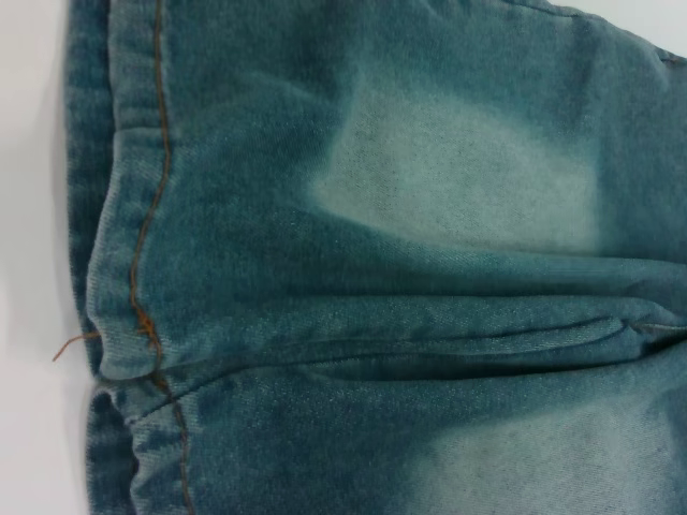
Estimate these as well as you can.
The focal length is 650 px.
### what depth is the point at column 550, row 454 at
About 27.8 cm

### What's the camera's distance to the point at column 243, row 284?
About 21.2 cm

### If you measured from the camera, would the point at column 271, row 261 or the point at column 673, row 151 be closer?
The point at column 271, row 261

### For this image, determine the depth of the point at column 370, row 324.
About 22.6 cm

